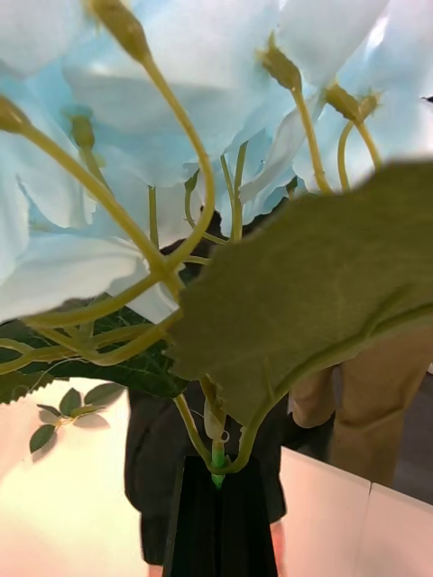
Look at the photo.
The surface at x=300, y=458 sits 0.428 m from the camera.
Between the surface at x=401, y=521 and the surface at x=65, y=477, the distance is 0.390 m.
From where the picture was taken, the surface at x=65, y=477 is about 0.446 m away.
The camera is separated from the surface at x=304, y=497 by 0.391 m.
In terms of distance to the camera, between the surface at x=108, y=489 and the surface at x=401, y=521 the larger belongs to the surface at x=108, y=489.
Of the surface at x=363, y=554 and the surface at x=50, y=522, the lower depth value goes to the surface at x=363, y=554.
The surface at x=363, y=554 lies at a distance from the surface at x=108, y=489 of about 0.287 m.
